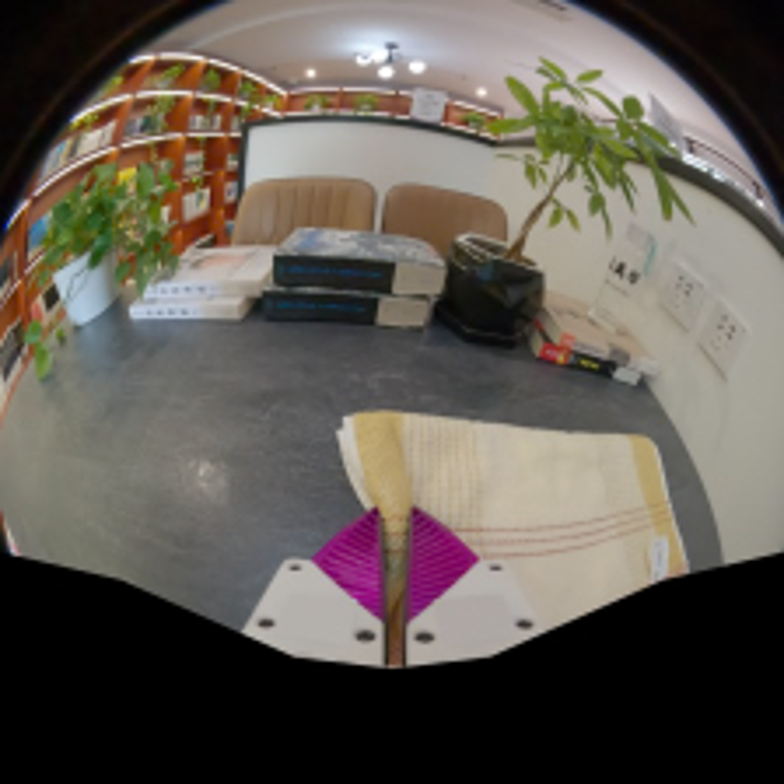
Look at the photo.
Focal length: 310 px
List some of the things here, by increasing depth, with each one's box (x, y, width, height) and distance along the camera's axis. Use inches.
thick dark blue book: [273, 228, 171, 70], 12.4 in
white book: [130, 298, 122, 24], 13.4 in
black plant pot: [438, 234, 108, 112], 13.4 in
white book: [147, 245, 129, 53], 13.8 in
brown leather chair: [231, 178, 147, 67], 27.9 in
brown leather chair: [382, 182, 126, 74], 31.0 in

